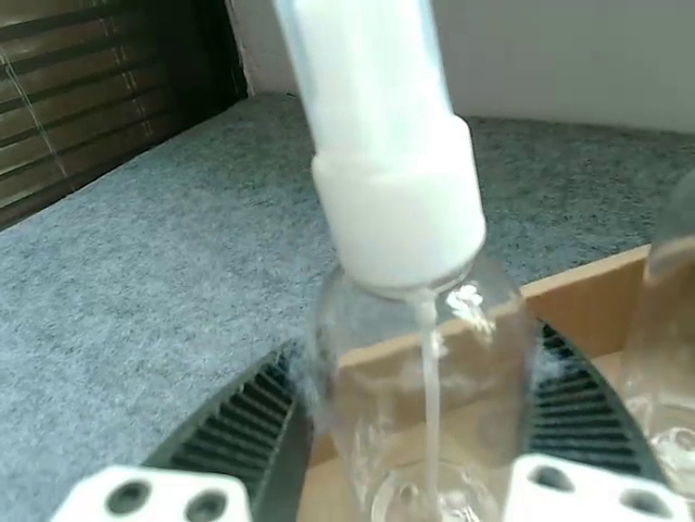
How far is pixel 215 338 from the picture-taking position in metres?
0.22

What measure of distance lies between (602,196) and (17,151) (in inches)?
15.73

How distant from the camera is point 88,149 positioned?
0.41 m

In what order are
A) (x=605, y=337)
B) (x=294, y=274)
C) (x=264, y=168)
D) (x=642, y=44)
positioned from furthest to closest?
(x=264, y=168), (x=642, y=44), (x=294, y=274), (x=605, y=337)

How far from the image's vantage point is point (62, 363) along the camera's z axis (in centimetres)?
22.4

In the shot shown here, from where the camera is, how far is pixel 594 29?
0.29m

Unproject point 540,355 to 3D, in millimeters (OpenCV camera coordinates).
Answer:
(42, 21, 107)

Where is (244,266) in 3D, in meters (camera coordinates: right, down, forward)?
(-0.054, 0.004, 0.260)

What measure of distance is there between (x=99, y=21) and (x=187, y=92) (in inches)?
3.55

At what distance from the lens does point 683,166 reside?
266mm

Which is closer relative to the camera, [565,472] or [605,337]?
[565,472]

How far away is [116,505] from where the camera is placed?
0.07 metres

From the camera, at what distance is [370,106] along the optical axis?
0.247 feet

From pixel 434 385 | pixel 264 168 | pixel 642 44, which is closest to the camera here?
pixel 434 385

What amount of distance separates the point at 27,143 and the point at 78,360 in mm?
234

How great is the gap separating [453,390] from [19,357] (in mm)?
223

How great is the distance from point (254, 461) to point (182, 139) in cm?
38.1

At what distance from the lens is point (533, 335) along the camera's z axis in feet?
0.36

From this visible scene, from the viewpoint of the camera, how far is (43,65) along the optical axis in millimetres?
372

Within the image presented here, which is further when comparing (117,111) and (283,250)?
(117,111)

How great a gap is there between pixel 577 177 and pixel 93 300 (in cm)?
27.0

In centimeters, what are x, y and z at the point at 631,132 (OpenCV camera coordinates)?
(17.6, -7.9, 30.4)
